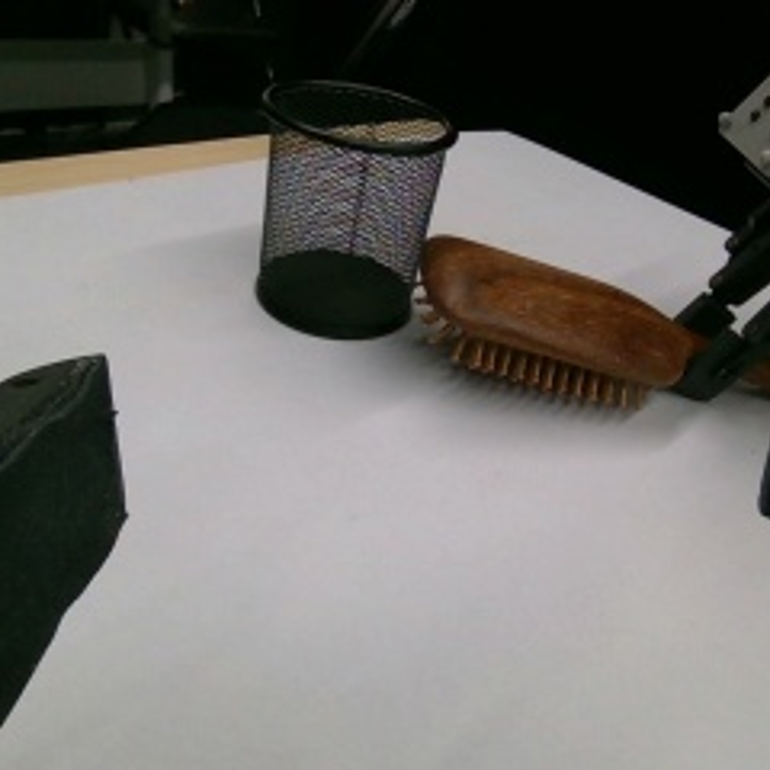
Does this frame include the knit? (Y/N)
N.
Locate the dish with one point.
This photo doesn't show any dish.
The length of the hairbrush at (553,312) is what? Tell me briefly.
Around 13.0cm, longest side.
